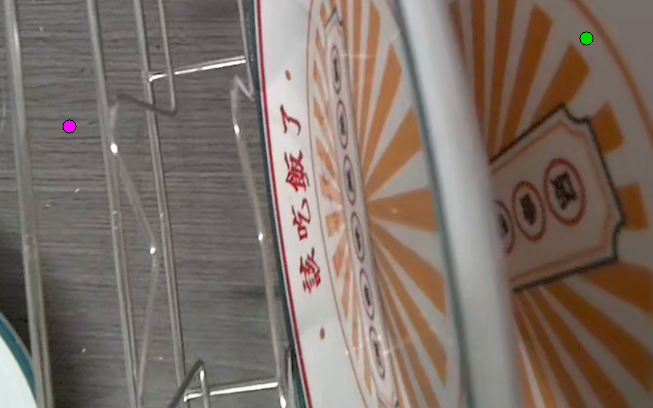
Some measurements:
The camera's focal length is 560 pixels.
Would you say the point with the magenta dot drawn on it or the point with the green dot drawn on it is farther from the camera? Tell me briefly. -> I'd go with the point with the magenta dot drawn on it.
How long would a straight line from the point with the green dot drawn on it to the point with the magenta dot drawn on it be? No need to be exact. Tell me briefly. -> Roughly 0.22 m.
